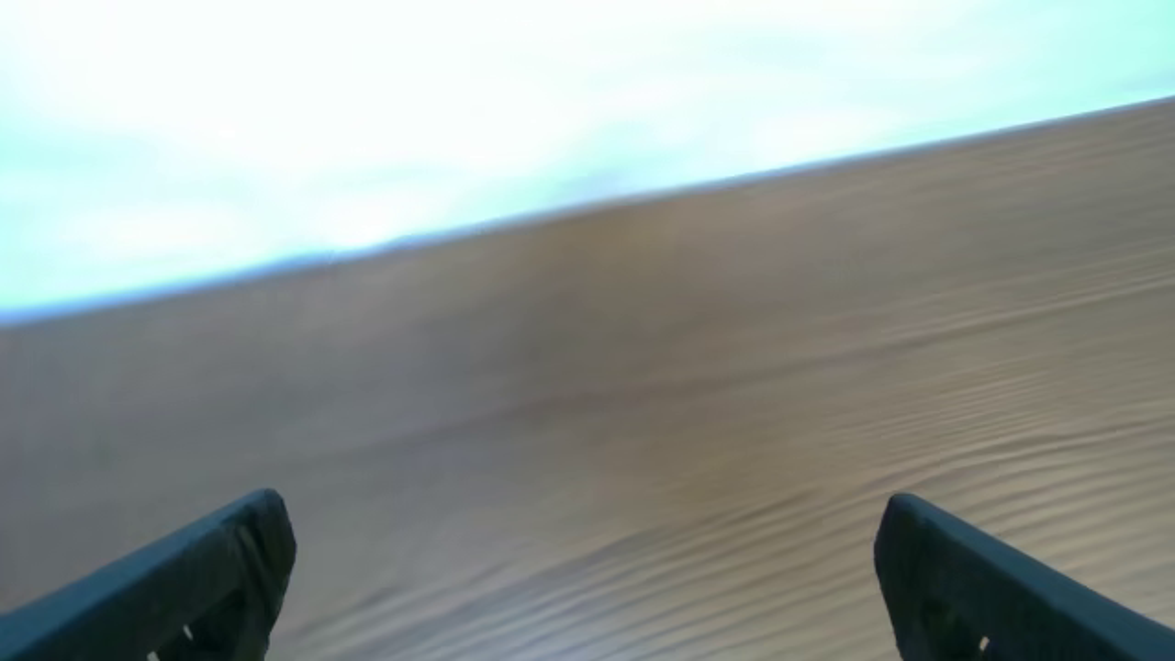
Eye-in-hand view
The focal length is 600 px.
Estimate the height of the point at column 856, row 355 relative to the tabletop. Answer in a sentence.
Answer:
Its height is 0.0 cm.
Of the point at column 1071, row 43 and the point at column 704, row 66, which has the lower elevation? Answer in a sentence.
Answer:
The point at column 1071, row 43 is lower.
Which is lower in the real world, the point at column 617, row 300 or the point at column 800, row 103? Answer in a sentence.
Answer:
The point at column 617, row 300 is lower.
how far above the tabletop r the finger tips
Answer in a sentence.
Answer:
The tips are 29.3 cm up.
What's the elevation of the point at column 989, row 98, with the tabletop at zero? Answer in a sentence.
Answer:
It's 3.8 cm up.
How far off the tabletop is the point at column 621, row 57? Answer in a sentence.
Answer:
It's 13.1 cm up.
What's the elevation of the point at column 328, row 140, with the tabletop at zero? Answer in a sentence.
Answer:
Its height is 10.2 cm.
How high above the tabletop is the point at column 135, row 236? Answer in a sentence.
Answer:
Its height is 3.9 cm.
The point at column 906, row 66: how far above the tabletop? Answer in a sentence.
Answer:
Its height is 8.6 cm.
